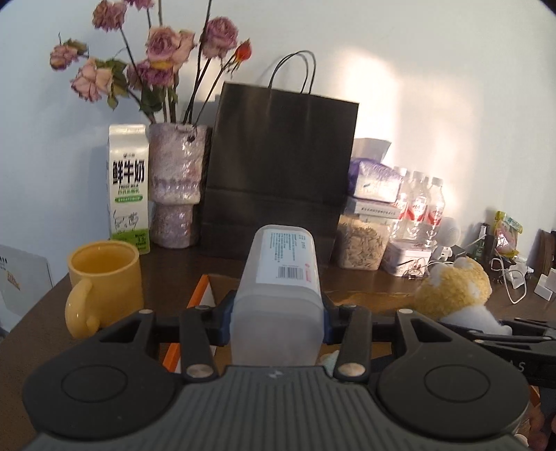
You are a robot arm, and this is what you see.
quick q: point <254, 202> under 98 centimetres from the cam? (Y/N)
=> Y
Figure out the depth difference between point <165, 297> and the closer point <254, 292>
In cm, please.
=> 22.9 centimetres
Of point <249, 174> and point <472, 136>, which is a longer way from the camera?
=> point <472, 136>
